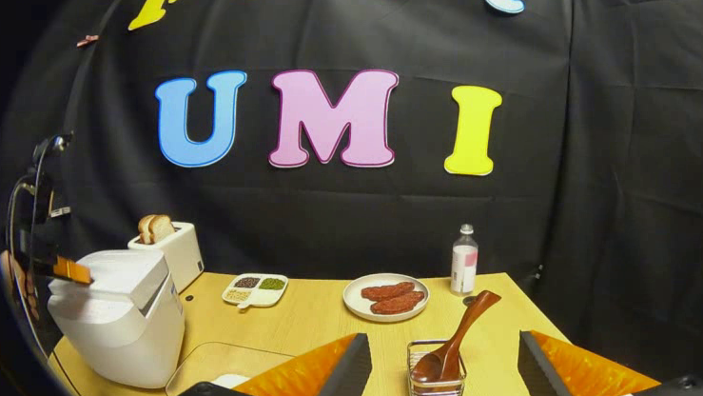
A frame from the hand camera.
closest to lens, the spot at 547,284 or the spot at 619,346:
The spot at 619,346
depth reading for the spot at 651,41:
46.2 centimetres
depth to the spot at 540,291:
93.0 centimetres
